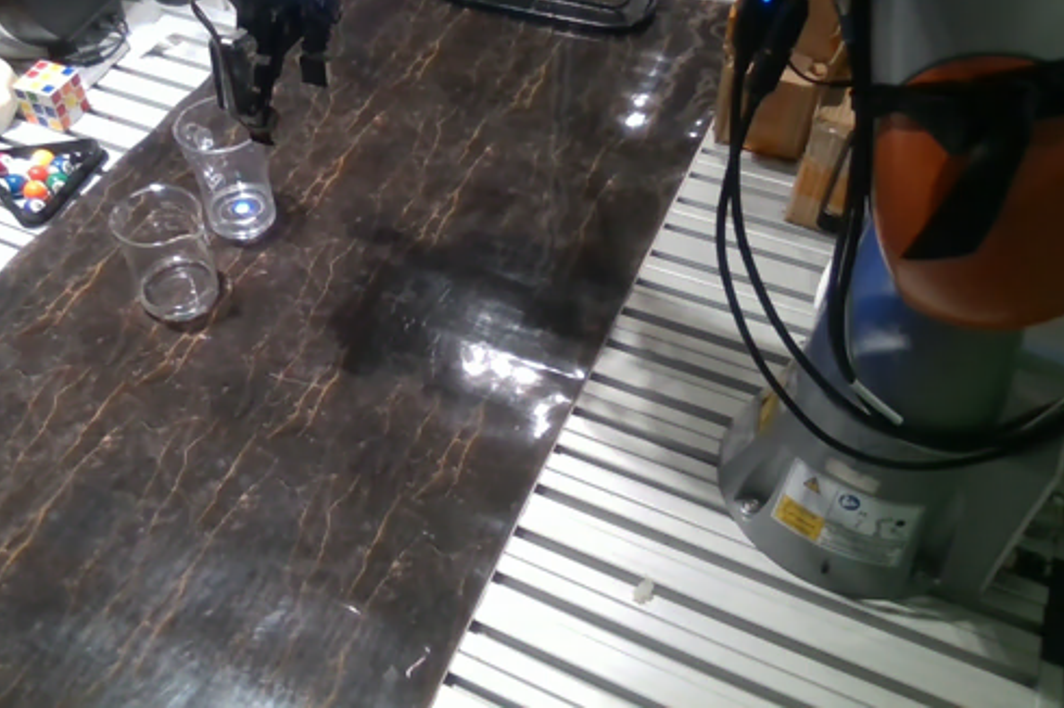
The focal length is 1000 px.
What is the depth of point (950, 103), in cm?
47.1
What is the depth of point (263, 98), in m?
0.77
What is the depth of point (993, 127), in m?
0.46
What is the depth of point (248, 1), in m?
0.72
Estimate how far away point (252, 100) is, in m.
0.77
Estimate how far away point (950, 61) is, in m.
0.47
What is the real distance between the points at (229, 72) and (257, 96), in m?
0.04
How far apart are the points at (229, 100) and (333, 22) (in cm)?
13.2
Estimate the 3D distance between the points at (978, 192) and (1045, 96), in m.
0.05
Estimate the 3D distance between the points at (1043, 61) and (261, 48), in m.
0.51
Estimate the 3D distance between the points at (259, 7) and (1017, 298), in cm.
52.1
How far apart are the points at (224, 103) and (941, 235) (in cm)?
50.2
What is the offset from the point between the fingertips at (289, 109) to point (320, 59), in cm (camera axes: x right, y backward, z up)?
2.5, -0.5, 4.3
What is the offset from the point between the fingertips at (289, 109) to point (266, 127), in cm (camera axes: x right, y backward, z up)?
-1.3, 4.5, -2.3
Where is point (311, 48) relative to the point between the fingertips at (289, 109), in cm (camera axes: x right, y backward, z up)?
1.8, -0.1, 5.1
